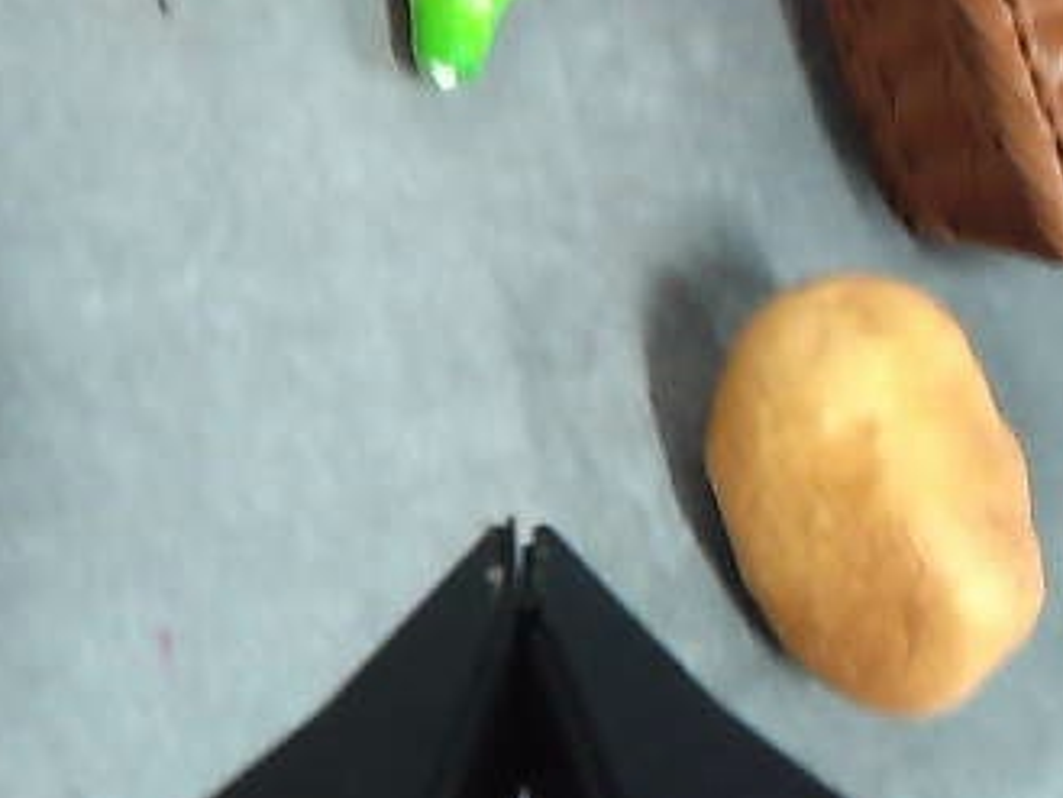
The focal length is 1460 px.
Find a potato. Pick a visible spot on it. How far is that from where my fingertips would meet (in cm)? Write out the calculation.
Where the fingertips would meet: at (517, 576), depth ≈ 13.3 cm
Potato: at (873, 495), depth ≈ 27.7 cm
Ahead = object depth − fingertip depth = 27.7 − 13.3 = 14.4 cm
Right of the fingertips ≈ 6.7 cm
Down from the fingertips ≈ 1.4 cm
Straight-line distance = √(ahead² + right² + down²) = √(14.4² + 6.7² + 1.4²) = 15.9 cm
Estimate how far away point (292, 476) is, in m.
0.246
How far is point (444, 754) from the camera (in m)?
0.090
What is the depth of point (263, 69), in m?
0.267
